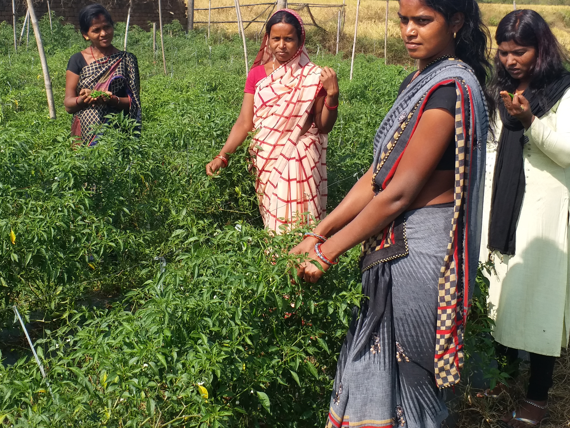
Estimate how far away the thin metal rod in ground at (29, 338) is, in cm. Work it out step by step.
Edges: (13, 305), (45, 378)
True span: about 25.6 cm
Span in the image = sqrt((45 - 13)^2 + (378 - 305)^2) = 80 px
Focal length: about 640 px
Depth = focal length * true span / span in the image = 640 * 25.6 / 80 = 204.8 cm
